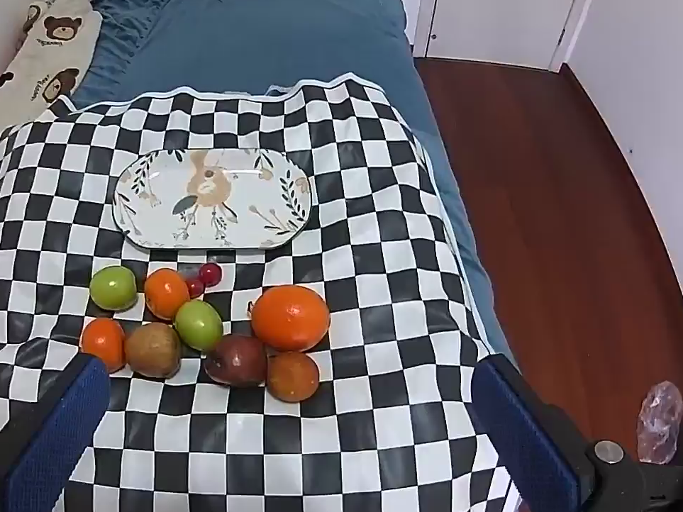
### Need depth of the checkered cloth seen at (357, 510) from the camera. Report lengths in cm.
It's about 34.4 centimetres away.

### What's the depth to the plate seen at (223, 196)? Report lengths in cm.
About 59.5 centimetres.

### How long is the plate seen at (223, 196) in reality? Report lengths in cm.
Best guess, 27.4 centimetres.

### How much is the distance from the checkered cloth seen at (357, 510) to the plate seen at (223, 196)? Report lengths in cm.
Just about 42.6 centimetres.

